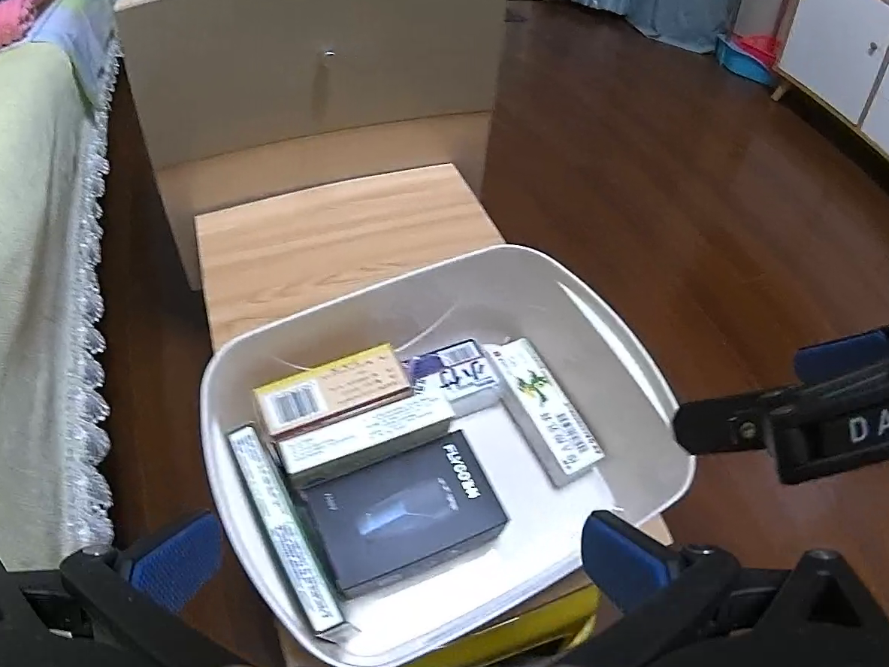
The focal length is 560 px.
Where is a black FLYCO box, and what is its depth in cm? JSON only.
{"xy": [416, 510], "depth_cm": 38.6}
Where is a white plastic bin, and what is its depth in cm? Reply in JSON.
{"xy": [504, 292], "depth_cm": 46.9}
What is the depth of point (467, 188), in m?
0.672
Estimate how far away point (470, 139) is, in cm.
67.7
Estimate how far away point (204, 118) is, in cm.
53.0
